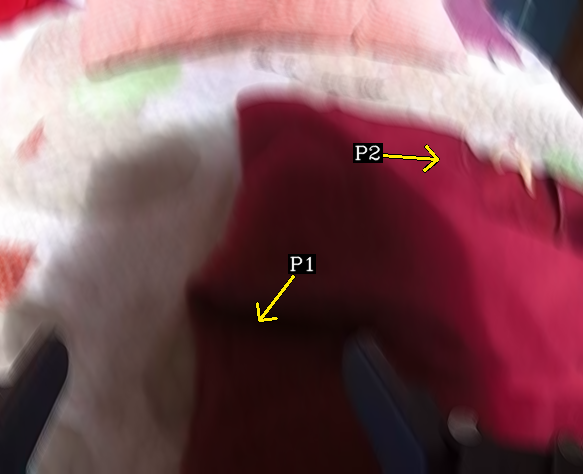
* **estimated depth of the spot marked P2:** 28.3cm
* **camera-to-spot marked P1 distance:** 17.3cm
